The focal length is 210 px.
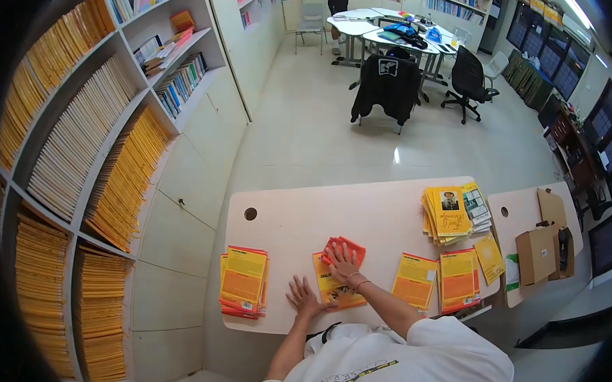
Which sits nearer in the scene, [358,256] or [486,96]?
[358,256]

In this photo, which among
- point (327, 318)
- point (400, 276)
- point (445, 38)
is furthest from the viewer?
point (445, 38)

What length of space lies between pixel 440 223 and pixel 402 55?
1.308m

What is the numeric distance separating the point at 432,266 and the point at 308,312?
0.503 meters

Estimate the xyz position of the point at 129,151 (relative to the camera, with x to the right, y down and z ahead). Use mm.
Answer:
(-999, -209, 861)

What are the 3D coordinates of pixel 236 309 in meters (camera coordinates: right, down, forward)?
(-0.267, 0.445, 0.672)

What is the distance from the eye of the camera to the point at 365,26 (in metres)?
1.661

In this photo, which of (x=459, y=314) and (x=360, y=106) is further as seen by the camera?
(x=360, y=106)

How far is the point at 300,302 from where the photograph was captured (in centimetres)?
68.7

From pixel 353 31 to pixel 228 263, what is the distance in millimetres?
2189

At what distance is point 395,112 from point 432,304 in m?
1.728

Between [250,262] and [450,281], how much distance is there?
78.0 cm

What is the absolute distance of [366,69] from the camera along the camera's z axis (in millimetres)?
1528

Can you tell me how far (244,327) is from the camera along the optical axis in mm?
673

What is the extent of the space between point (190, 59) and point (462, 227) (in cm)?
204.7

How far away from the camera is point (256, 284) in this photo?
0.698 m

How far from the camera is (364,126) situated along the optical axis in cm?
209.0

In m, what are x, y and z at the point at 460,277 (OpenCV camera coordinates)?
(0.602, 0.354, 0.617)

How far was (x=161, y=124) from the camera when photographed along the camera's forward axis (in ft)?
3.492

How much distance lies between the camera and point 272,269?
31.08 inches

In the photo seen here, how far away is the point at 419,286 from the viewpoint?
65.8 cm

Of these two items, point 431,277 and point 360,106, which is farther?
point 360,106

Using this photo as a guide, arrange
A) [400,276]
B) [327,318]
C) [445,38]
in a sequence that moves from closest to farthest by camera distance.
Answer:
[327,318] → [400,276] → [445,38]
